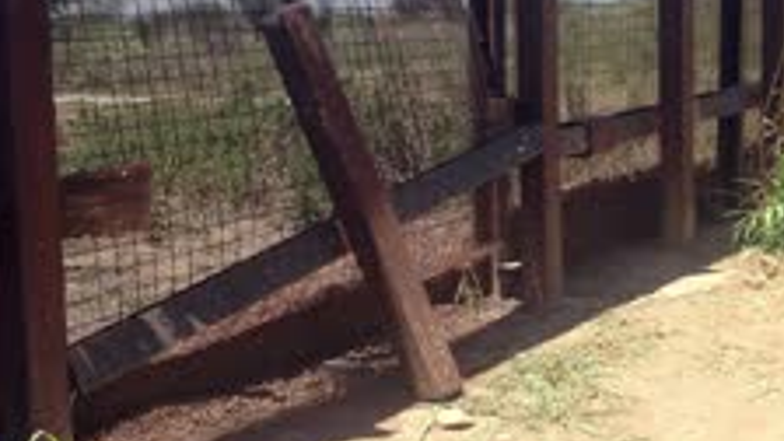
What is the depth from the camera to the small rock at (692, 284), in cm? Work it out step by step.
Opposite edges: (655, 293), (729, 275)
True span parallel to the image plane ≈ 32.9 cm
Apparent span = sqrt((729 - 655)^2 + (293 - 275)^2) = 76 px
Focal length ≈ 1440 px
Distance = focal length * true span / apparent span = 1440 * 32.9 / 76 = 623.4 cm
